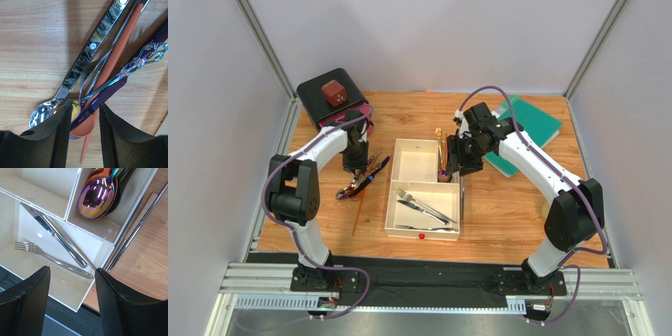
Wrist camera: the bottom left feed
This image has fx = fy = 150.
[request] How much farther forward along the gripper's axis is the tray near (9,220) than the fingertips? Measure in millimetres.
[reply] about 178 mm
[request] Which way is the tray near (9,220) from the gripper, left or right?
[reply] left
